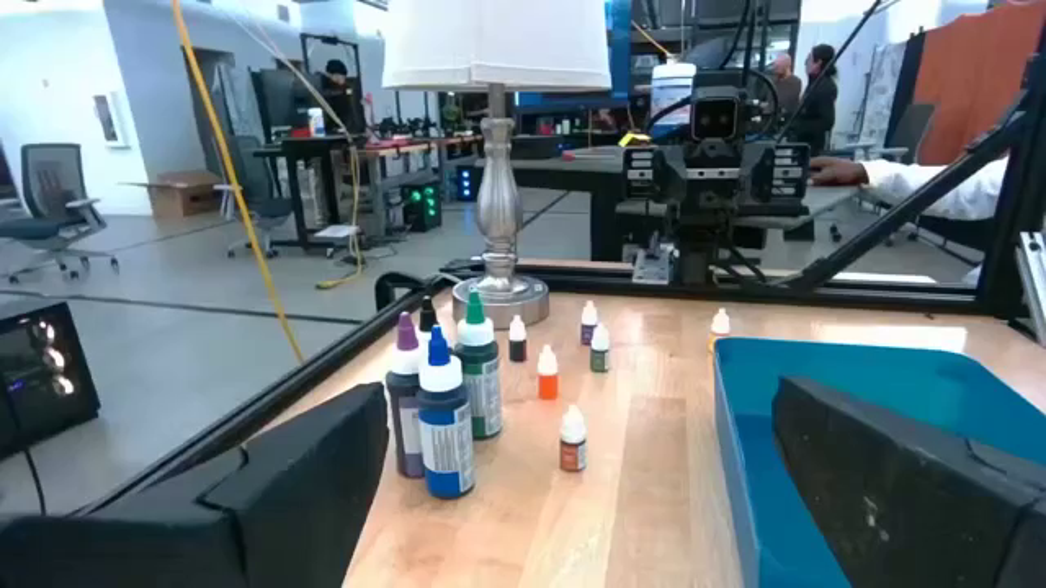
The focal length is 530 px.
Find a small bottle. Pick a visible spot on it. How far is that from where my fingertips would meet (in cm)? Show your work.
Where the fingertips would meet: at (576, 391), depth ~ 11.0 cm
Small bottle: at (572, 430), depth ~ 38.3 cm
Forward = object depth - fingertip depth = 38.3 - 11.0 = 27.3 cm
Right of the fingertips ~ 2.3 cm
Down from the fingertips ~ 7.6 cm
Distance = sqrt(forward**2 + right**2 + down**2) = sqrt(27.3**2 + 2.3**2 + 7.6**2) = 28.4 cm
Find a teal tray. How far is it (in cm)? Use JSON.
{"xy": [932, 384], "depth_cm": 39.0}
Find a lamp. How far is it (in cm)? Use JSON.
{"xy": [496, 48], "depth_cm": 47.3}
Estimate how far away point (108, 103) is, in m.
4.756
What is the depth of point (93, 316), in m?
2.964
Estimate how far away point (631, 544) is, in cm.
31.4
